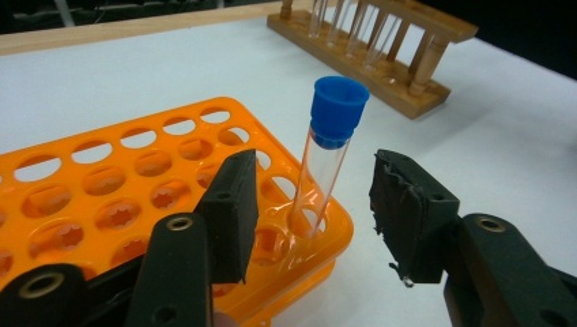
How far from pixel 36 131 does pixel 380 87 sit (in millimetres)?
300

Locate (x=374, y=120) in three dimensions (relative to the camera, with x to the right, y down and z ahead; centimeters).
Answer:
(8.2, -4.2, 28.2)

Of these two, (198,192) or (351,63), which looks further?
(351,63)

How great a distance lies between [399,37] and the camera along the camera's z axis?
325mm

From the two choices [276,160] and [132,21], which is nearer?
[276,160]

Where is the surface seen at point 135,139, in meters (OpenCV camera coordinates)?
(-0.116, -0.019, 0.223)

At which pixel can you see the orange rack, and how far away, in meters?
(102, 184), 0.138 meters

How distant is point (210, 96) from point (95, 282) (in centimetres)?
23.4

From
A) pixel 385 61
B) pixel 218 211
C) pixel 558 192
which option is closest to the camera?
pixel 218 211

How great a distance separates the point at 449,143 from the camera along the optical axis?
0.890 ft

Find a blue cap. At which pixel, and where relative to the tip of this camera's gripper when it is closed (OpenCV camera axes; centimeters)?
(338,108), offset (0.5, -2.3, -2.9)

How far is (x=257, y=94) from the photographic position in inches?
11.27

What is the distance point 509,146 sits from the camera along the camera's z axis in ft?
0.92

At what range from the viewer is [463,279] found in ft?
0.22

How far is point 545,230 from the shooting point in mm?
213

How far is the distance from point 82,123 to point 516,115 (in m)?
0.42

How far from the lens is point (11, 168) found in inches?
5.28

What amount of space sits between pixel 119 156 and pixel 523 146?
34.1cm

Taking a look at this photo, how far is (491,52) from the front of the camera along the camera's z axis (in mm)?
445
